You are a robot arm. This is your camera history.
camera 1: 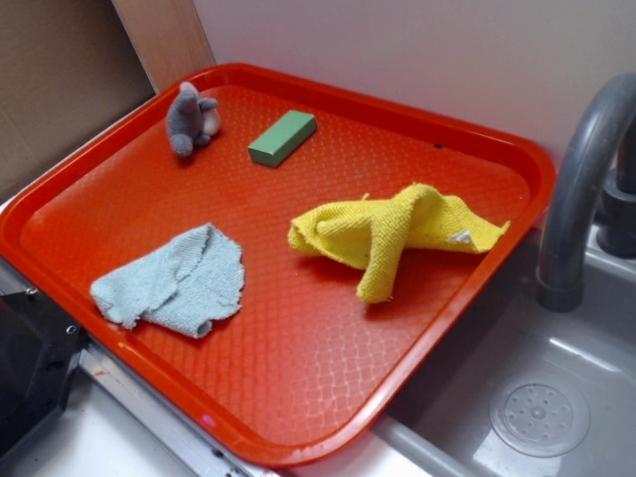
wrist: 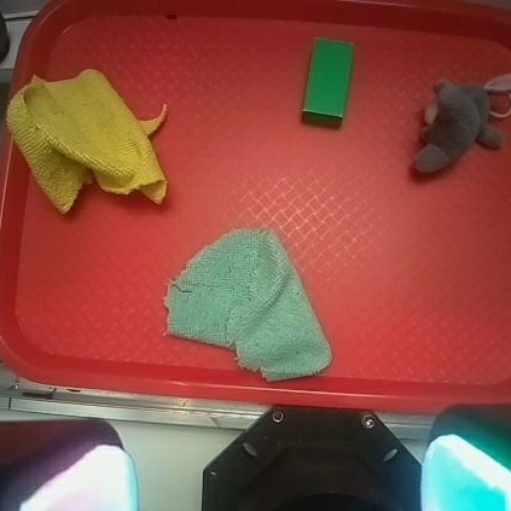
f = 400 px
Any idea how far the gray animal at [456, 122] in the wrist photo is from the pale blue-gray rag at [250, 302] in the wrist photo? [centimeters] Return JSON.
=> {"estimate_cm": 18.5}
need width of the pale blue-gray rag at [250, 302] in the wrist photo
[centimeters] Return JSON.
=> {"estimate_cm": 9.0}
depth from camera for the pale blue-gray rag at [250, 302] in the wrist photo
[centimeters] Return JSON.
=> {"estimate_cm": 28.0}
